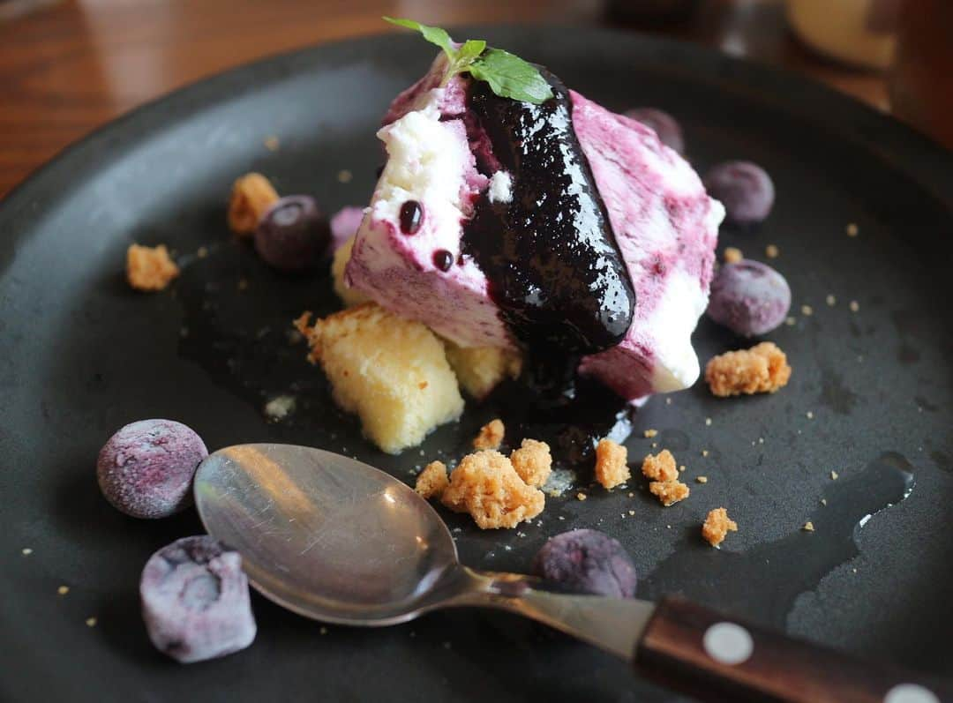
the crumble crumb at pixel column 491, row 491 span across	0.011 m.
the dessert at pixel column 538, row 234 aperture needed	0.056 m.
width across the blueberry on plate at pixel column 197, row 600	0.015 m.
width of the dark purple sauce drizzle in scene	0.022 m.
